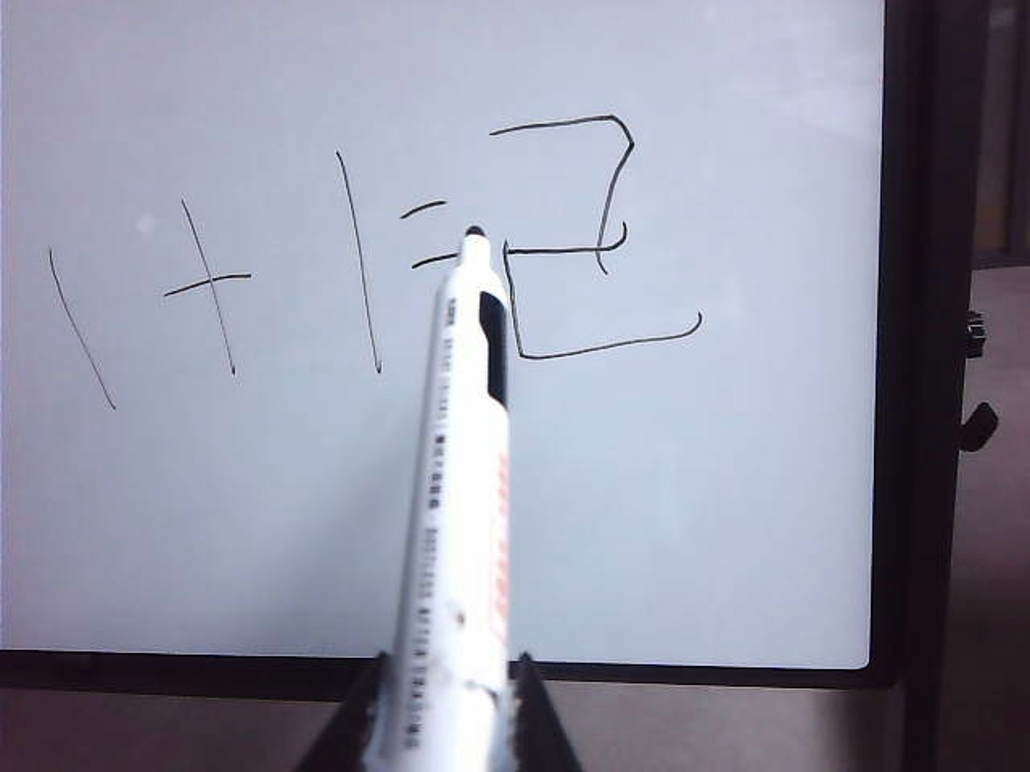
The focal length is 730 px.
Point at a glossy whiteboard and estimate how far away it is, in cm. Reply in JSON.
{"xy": [725, 515], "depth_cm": 44.2}
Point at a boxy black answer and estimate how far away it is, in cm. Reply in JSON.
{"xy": [564, 251], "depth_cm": 38.7}
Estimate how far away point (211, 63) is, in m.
0.378
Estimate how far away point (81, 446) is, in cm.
50.9
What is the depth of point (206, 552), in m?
0.532
